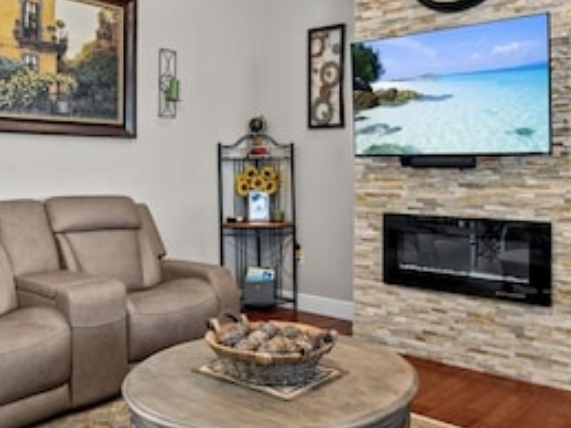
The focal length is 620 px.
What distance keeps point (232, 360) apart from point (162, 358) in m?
0.40

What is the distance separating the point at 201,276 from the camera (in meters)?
3.82

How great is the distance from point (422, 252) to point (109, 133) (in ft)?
7.22

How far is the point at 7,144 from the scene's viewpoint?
374 cm

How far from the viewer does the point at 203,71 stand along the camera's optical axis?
4.83 metres

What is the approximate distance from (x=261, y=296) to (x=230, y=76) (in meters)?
1.79

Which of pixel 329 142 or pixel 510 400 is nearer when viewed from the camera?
pixel 510 400

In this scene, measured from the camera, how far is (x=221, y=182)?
5.02 m

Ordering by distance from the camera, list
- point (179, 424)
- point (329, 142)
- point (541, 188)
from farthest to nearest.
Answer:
point (329, 142), point (541, 188), point (179, 424)

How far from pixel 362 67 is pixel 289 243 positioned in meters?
1.70

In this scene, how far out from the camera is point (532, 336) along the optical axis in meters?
3.40

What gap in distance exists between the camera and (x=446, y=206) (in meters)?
3.73

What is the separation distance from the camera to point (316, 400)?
192 cm

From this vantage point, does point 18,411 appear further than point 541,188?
No

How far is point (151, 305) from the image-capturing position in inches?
132

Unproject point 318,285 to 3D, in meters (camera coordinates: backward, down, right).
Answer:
(-4.96, 0.55, 0.28)

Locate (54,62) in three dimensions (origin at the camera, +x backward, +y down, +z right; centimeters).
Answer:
(-389, -95, -143)

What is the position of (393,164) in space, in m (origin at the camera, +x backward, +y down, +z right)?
(-3.96, -0.33, 0.71)

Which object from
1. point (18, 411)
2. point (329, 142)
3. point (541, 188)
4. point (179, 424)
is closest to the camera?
point (179, 424)

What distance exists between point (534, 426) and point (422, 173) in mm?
1594

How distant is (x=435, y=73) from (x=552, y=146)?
82cm

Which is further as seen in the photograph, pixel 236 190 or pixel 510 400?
pixel 236 190

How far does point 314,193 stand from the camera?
490 cm
